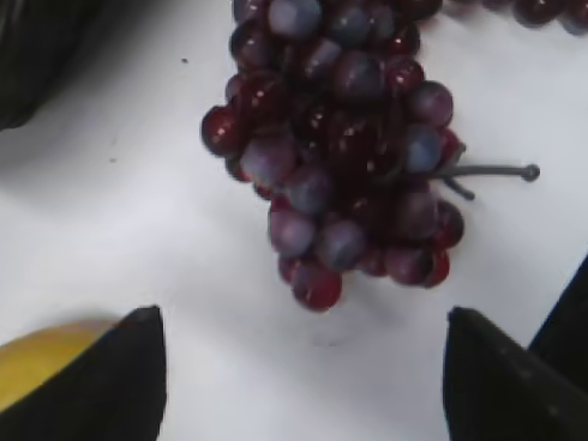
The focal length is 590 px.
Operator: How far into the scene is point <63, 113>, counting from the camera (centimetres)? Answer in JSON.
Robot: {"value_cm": 24.9}
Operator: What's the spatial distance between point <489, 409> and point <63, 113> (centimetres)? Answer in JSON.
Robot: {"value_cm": 21.3}
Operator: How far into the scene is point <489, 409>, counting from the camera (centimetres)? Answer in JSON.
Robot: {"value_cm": 9.7}
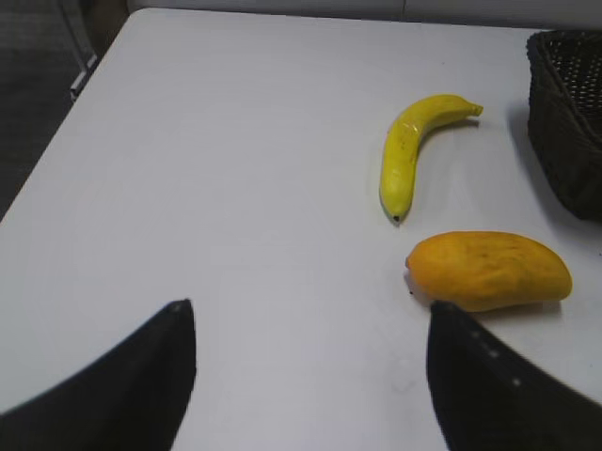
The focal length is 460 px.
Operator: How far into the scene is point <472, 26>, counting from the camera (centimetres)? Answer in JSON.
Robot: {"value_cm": 58.4}
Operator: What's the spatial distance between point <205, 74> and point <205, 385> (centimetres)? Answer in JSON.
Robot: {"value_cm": 34.9}
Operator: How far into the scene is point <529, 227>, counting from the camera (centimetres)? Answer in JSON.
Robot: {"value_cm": 38.4}
